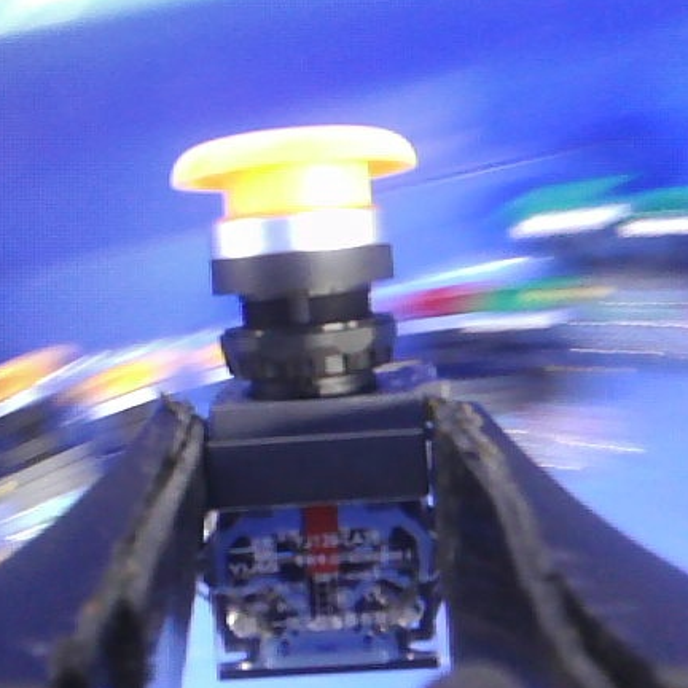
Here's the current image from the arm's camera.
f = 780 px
Question: how long is the yellow button located at <277, 171> actually, not in the image
[cm]
Answer: 3.9 centimeters.

Question: Width of the yellow button located at <277, 171> please. [cm]
Answer: 1.2 centimeters.

